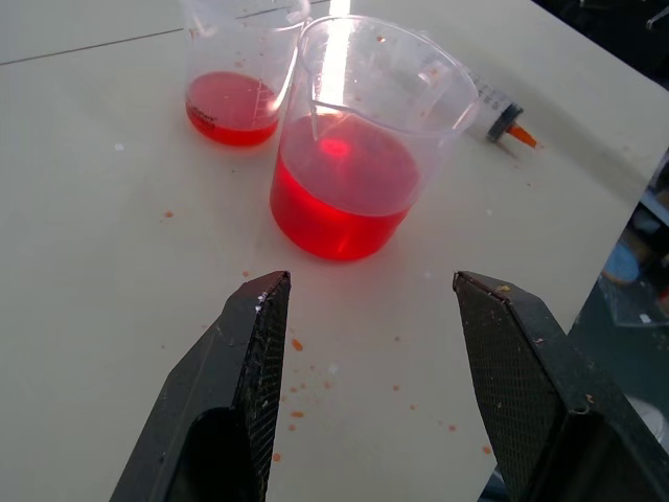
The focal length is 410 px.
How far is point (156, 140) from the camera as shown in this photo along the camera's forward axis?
269 millimetres

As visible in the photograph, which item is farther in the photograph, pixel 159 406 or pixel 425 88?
pixel 425 88

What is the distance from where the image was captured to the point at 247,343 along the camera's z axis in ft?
0.222

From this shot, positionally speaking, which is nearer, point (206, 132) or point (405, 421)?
point (405, 421)

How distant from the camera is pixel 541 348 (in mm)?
65

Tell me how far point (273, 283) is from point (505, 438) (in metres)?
0.054

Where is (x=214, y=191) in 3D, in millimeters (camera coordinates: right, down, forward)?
(-73, -38, 258)

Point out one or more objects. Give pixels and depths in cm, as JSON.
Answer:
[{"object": "little red liquid", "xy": [231, 106], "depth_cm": 26.1}]

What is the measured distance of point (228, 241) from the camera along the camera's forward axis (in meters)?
0.240

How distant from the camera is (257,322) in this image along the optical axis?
74mm

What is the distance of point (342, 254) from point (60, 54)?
24.6 centimetres

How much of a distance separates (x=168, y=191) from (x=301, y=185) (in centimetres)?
8.7

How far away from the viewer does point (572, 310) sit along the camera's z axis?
0.291m

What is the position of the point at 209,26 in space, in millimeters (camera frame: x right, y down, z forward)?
(-66, -123, 222)

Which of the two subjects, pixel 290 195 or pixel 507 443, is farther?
pixel 290 195

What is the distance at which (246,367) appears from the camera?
2.56 inches

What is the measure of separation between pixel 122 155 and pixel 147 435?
0.777 feet

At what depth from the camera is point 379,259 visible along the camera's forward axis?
0.264m
